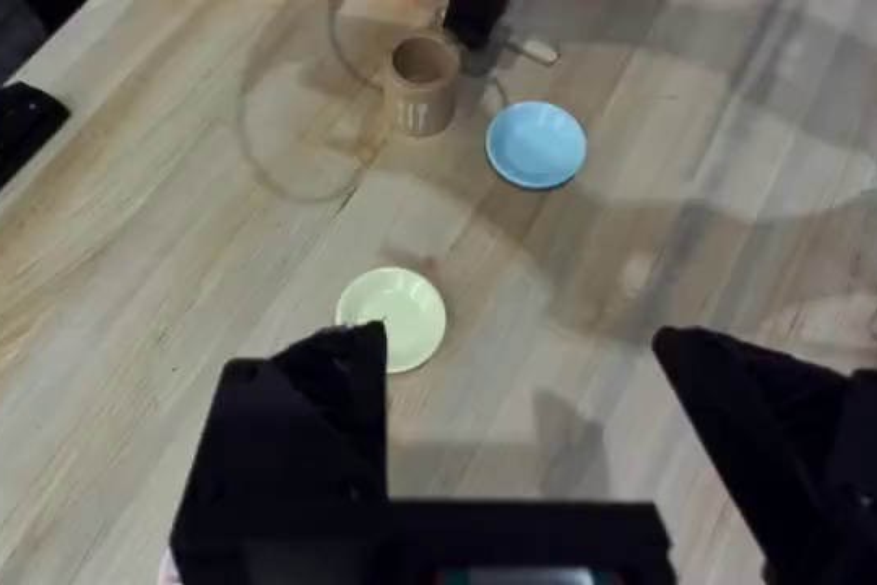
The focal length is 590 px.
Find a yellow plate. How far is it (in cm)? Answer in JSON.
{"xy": [390, 294], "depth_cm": 43.8}
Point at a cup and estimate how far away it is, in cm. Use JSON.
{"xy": [423, 64], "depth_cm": 47.0}
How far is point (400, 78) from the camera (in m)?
0.44
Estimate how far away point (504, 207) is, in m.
0.47
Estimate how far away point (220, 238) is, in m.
0.46
